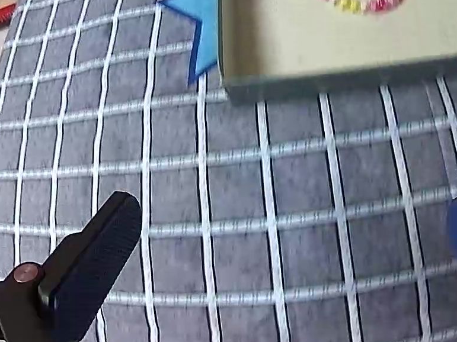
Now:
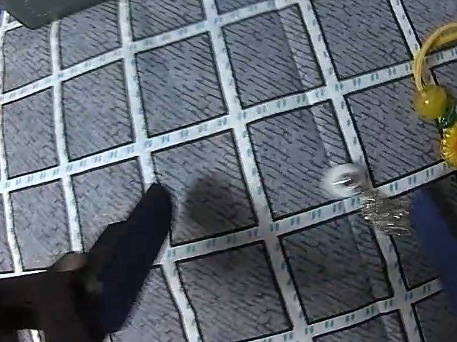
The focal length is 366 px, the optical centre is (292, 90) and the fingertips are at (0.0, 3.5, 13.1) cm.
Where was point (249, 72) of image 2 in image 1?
[417, 170]
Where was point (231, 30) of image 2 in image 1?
[405, 138]
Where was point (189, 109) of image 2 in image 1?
[375, 191]
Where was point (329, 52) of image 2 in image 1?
out of view
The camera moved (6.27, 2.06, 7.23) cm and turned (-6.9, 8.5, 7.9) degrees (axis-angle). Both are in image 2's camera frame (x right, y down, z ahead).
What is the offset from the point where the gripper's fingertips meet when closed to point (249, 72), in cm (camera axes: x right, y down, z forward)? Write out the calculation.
Same point in image 1: (417, 170)
Lens distortion: too large to triangulate
Depth by eye: about 14.1 cm
Right of the camera = (x - centre x) * depth / focal length = (249 - 292) * 14.1 / 366 = -1.7 cm
Down from the camera = (y - centre y) * depth / focal length = (72 - 90) * 14.1 / 366 = -0.7 cm
From the fingertips = (right, down, depth) - fingertips = (-1.7, -0.7, 14.1) - (0.0, 3.5, 13.1) = (-1.7, -4.2, 1.0) cm
Between the fingers? no
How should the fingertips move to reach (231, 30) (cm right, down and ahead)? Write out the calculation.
Same point in image 1: (405, 138)
Lens distortion: small
With the camera's turn undone = (405, 138) rotated by (6.9, -8.5, -7.9) degrees = (350, 81)
Shift in x = 350 - 231 = 119 px
Pixels from centre = 350 - 292 = 58 px
Depth = (focal length * move right - pixels from centre * move ahead) / shift = (366 * 6.27 - 58 * 7.23) / 119 = (2294.82 - 419.34) / 119 = 1875.48 / 119 = 15.8 cm
Right of the camera = (x - centre x) * depth / focal length = (231 - 292) * 15.8 / 366 = -2.6 cm
Down from the camera = (y - centre y) * depth / focal length = (30 - 90) * 15.8 / 366 = -2.6 cm
From the fingertips = (right, down, depth) - fingertips = (-2.6, -2.6, 15.8) - (0.0, 3.5, 13.1) = (-2.6, -6.1, 2.7) cm
Between the fingers? no
